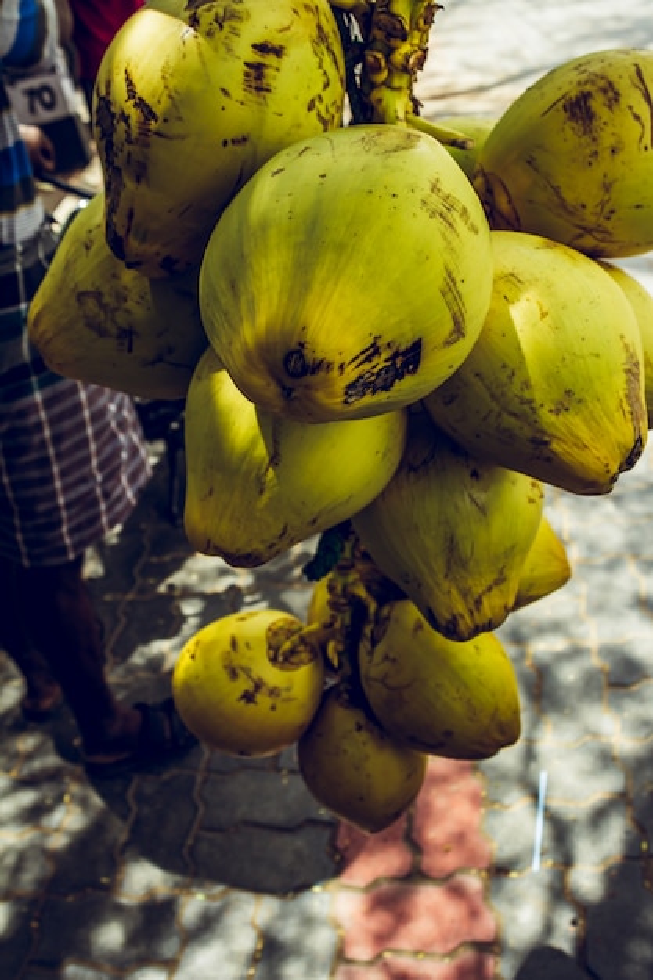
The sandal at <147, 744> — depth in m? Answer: 2.82 metres
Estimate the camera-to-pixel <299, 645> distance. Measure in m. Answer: 1.72 metres
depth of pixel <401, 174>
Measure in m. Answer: 1.34 metres
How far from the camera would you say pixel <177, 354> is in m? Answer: 1.49 metres
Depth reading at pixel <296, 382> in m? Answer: 1.34 metres
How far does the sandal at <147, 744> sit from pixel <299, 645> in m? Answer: 1.18 metres
